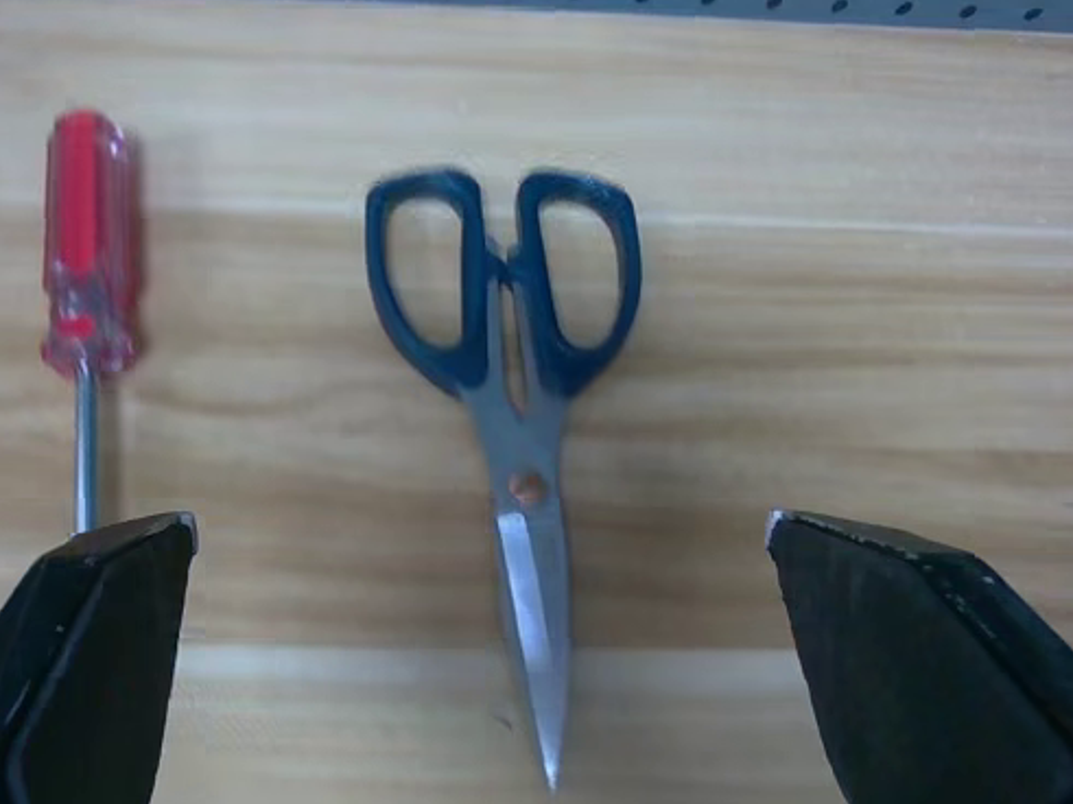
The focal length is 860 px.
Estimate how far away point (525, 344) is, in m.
0.239
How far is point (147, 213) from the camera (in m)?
0.257
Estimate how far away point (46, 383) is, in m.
0.233
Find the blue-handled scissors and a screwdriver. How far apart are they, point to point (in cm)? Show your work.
Blue-handled scissors: at (519, 440), depth ≈ 22.8 cm
Screwdriver: at (92, 169), depth ≈ 23.9 cm
Offset across the image ≈ 14.0 cm
Depth offset = 23.9 − 22.8 = 1.1 cm
Straight-line distance = √(offset across the image² + depth offset²) = √(14.0² + 1.1²) = 14.0 cm
